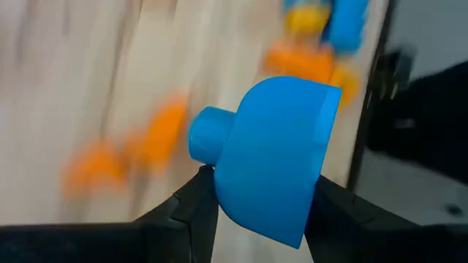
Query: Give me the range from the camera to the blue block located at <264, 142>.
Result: 86 mm.
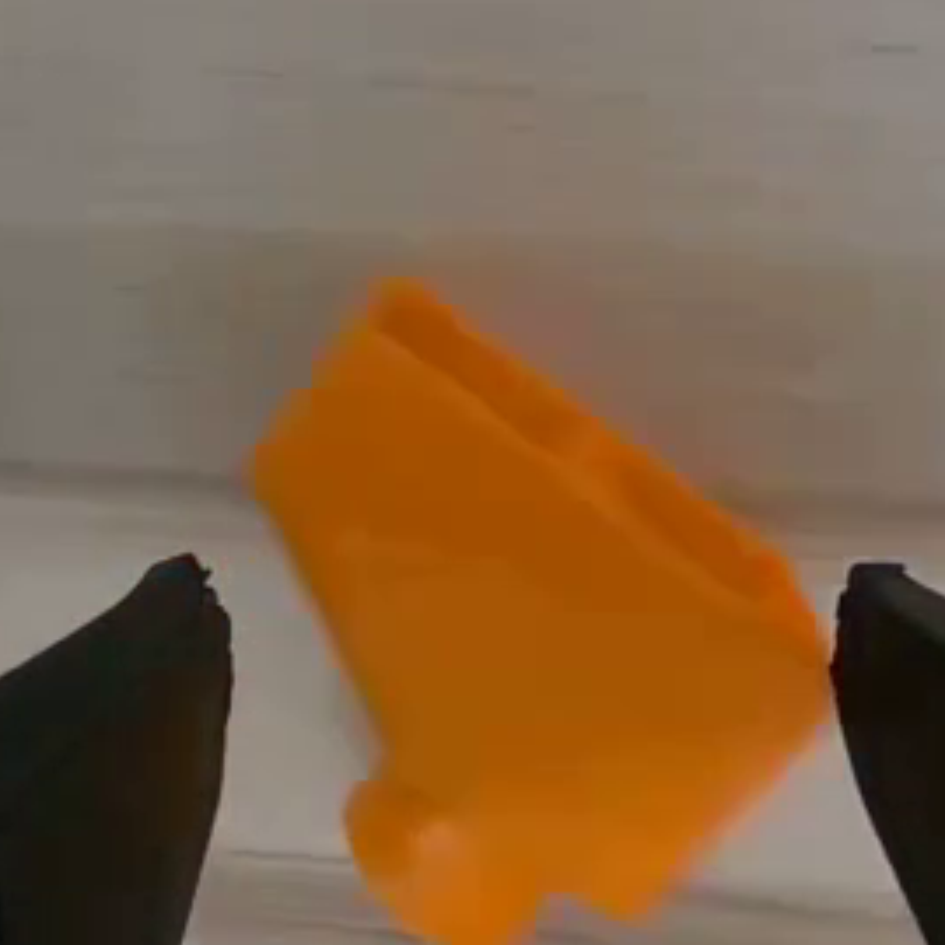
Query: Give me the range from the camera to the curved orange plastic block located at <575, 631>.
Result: 111 mm.
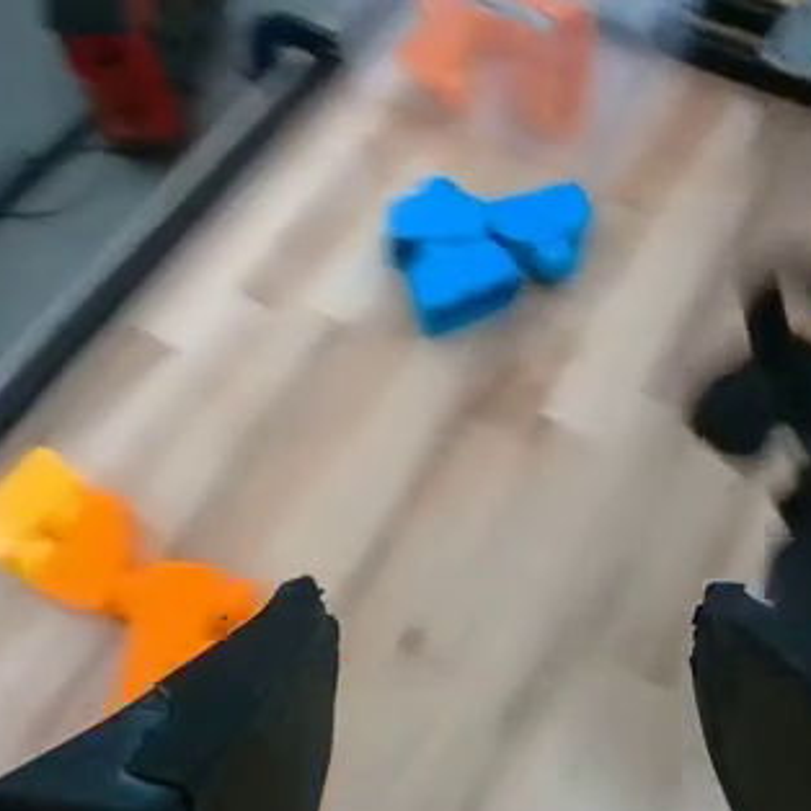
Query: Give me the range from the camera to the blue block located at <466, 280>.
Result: 508 mm.
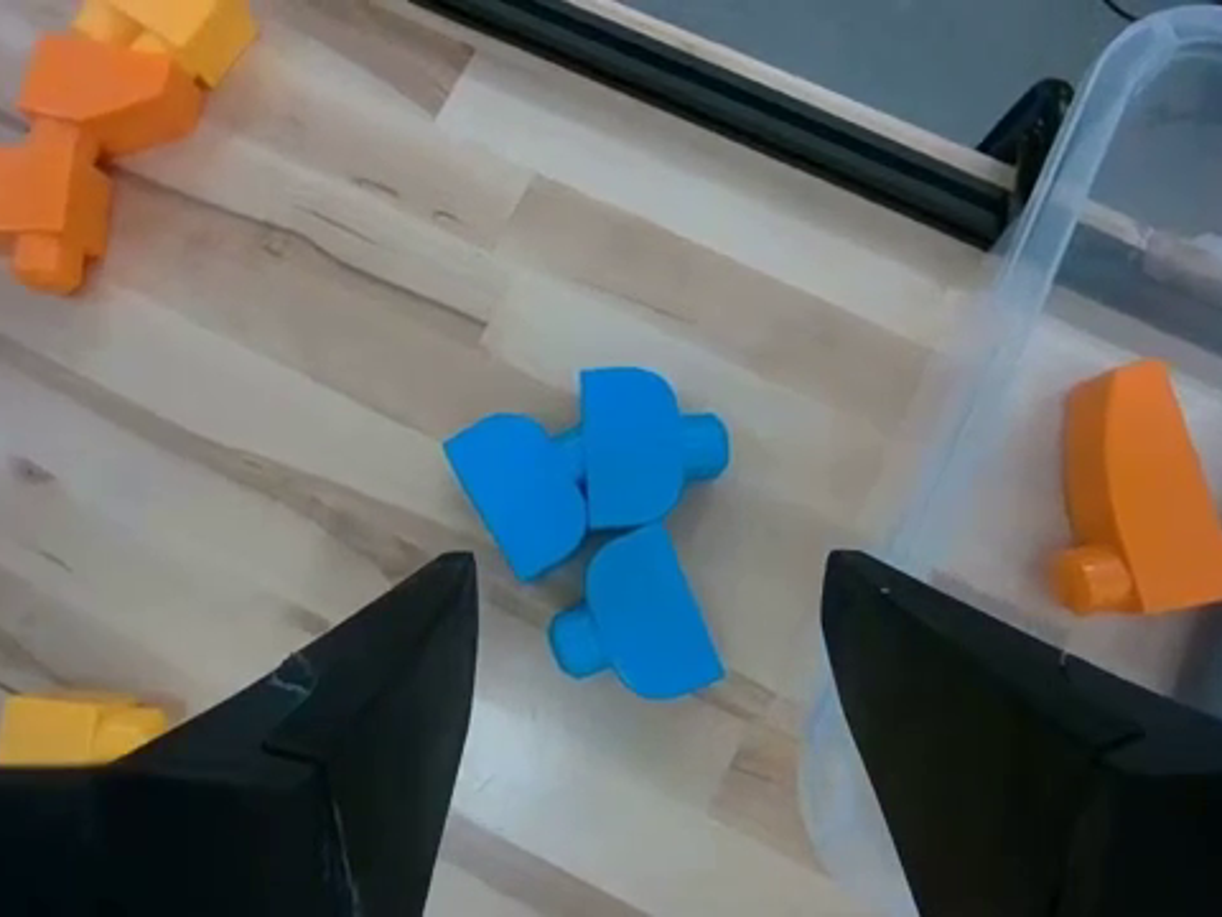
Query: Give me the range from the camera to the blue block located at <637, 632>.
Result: 315 mm.
